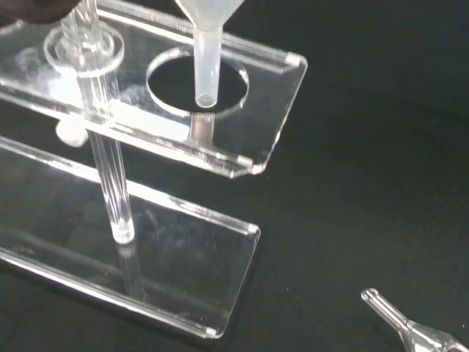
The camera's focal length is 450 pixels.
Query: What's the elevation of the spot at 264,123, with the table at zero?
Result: Its height is 18.5cm.
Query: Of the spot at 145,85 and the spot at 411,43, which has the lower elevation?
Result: It's the spot at 411,43.
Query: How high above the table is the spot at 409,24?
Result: It's 6.7cm up.
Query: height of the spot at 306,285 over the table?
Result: Its height is 0.0cm.
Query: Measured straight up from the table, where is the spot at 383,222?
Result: Its height is 0.0cm.
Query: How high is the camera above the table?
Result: It's 32.4cm up.
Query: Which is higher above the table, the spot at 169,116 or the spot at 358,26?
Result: The spot at 169,116 is higher.
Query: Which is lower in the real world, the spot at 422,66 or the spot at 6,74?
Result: It's the spot at 422,66.
